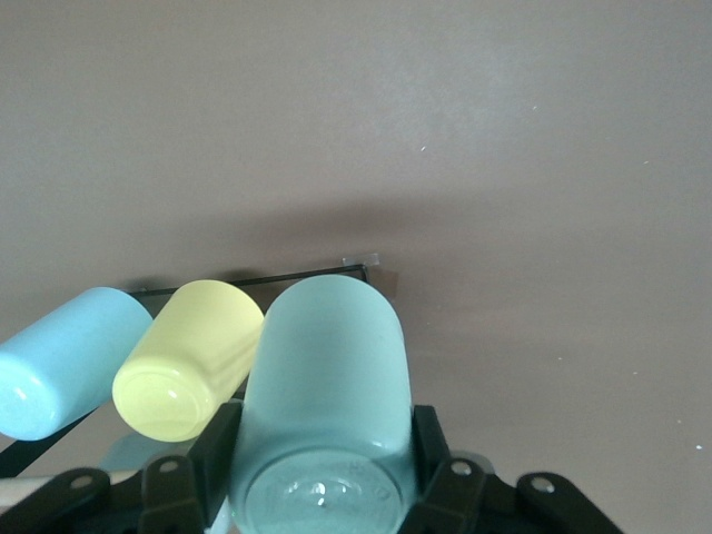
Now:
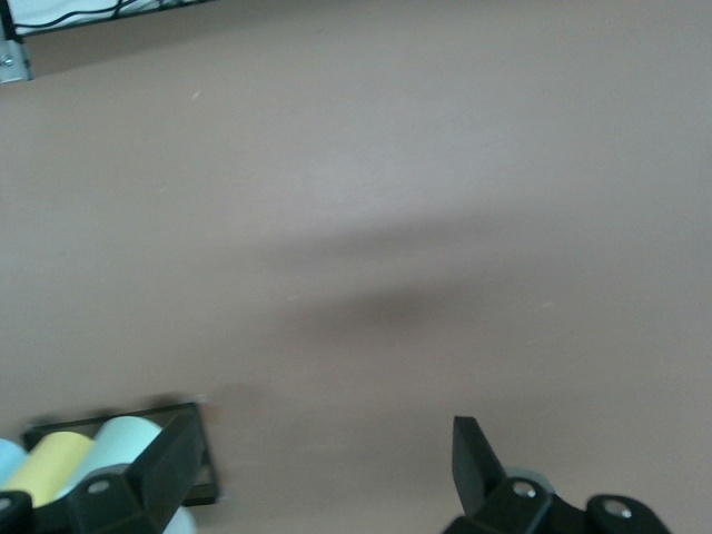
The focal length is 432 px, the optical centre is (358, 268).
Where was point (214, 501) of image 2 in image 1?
hidden
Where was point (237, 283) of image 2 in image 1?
[451, 77]
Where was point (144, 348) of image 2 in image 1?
[295, 179]
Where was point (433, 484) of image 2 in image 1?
[683, 389]
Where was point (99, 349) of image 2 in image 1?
[228, 179]
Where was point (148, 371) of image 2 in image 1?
[299, 213]
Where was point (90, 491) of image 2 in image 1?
on the gripper
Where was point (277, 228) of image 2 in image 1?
out of view
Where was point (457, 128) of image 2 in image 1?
out of view
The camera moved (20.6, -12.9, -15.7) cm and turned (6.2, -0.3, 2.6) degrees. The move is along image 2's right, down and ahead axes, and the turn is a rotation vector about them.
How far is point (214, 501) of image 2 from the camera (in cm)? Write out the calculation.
Match in image 1: hidden, so can't triangulate
Depth ≈ 53.5 cm
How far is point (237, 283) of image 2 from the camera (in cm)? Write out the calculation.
Match in image 1: (451, 77)
Lens distortion: small
With the camera's turn undone = (451, 77) rotated by (-6.2, 0.3, -2.6) degrees = (442, 127)
Parallax in x = 442 − 237 = 205 px
Pixels from centre = 442 − 358 = 84 px
Depth = (focal length × move right − pixels from centre × move ahead) / parallax = (432 × 20.6 − 84 × (-15.7)) / 205 = (8899.2 − (-1318.8)) / 205 = 10218 / 205 = 49.8 cm
